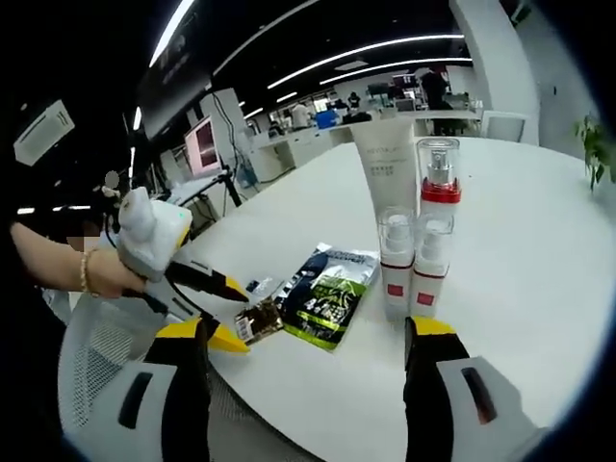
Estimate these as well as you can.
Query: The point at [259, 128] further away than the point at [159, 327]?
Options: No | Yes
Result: Yes
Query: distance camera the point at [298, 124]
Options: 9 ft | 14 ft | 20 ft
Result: 14 ft
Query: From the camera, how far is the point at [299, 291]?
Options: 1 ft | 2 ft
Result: 1 ft
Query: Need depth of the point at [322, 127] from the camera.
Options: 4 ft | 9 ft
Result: 9 ft
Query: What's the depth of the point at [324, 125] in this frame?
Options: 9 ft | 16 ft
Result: 9 ft
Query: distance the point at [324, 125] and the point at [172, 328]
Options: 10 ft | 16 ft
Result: 10 ft
